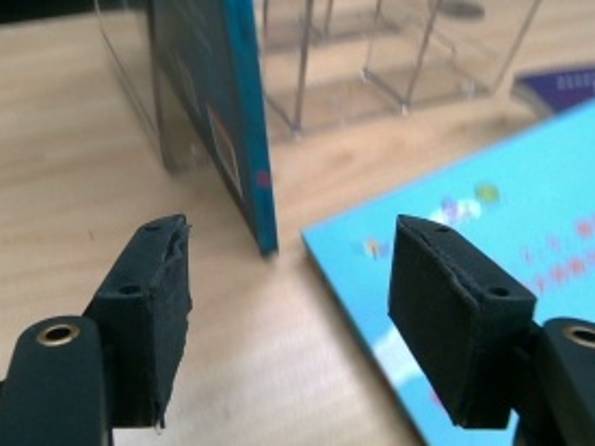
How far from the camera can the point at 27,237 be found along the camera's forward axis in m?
0.209

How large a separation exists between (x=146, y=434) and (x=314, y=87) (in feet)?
0.795

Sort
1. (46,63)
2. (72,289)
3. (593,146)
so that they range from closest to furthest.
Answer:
(72,289) < (593,146) < (46,63)

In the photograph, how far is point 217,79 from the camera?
0.158 metres

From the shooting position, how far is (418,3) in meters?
0.272

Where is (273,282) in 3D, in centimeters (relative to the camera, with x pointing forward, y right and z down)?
(21.0, -1.1, 2.7)

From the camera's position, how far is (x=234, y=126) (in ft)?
0.536

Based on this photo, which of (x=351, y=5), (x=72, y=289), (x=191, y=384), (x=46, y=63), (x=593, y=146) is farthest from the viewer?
(x=351, y=5)

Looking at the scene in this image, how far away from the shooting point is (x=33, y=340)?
61mm

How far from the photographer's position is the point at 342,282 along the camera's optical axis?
0.644ft

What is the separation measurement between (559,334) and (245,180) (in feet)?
0.428

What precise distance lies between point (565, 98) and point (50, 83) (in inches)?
12.45

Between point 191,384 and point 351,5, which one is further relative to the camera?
point 351,5

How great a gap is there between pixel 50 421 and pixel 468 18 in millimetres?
364

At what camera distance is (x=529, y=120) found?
0.325 m

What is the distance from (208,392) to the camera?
17.1 cm

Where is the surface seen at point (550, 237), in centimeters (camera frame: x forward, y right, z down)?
(19.9, 10.0, 0.6)

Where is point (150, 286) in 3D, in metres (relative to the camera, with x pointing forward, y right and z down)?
(0.072, -0.023, 0.010)

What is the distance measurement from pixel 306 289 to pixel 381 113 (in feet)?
0.498

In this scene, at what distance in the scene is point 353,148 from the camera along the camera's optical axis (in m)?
0.284

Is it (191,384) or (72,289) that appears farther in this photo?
(72,289)

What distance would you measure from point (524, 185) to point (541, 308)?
59 mm

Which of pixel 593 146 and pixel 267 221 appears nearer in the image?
pixel 267 221
